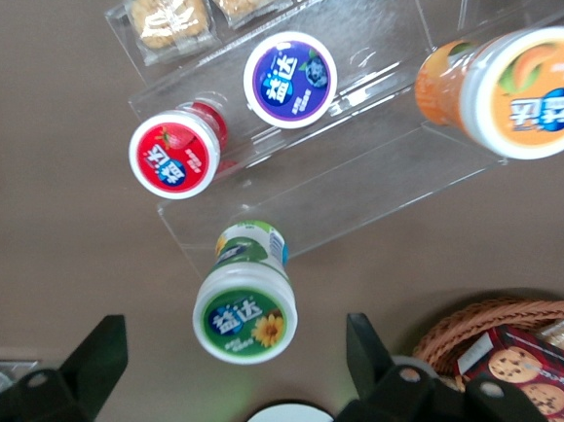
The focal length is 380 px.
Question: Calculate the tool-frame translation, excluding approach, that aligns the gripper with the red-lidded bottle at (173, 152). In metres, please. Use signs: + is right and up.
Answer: (-0.046, +0.066)

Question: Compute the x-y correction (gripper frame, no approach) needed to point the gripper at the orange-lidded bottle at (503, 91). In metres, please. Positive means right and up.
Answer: (+0.111, +0.093)

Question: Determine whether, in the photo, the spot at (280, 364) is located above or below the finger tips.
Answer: Below

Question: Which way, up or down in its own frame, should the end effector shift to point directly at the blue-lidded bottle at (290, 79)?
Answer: up

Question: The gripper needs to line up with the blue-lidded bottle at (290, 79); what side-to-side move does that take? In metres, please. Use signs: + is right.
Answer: +0.025

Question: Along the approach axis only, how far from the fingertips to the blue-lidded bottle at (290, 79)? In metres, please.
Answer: 0.076

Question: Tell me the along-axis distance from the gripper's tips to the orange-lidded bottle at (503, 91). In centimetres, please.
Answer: 1.4

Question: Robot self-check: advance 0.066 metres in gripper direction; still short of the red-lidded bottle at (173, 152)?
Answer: Yes

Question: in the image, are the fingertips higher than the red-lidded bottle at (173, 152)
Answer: No

